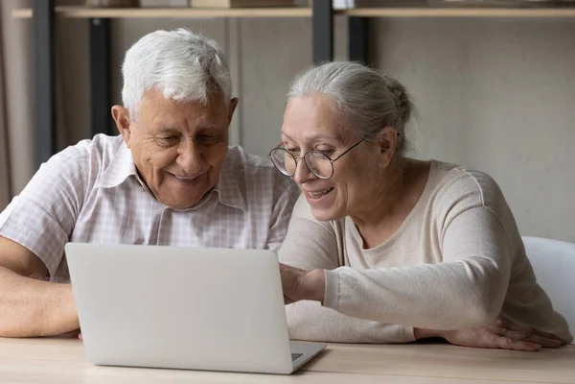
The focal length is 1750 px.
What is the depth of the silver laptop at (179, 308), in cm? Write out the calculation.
Endpoints: (82, 338), (325, 346)
Actual span ≈ 37.3 cm
Span in the image = √((325 - 82)² + (346 - 338)²) = 243 px
Depth = focal length · actual span / span in the image = 1750 · 37.3 / 243 = 268.6 cm
